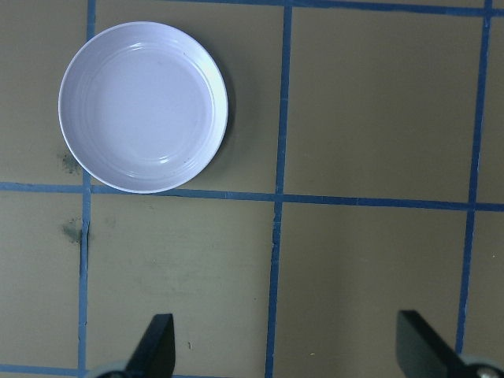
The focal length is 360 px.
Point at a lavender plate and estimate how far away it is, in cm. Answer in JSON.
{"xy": [142, 106], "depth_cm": 44.7}
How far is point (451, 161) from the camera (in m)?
0.450
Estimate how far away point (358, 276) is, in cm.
45.8
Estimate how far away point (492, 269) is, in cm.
45.6
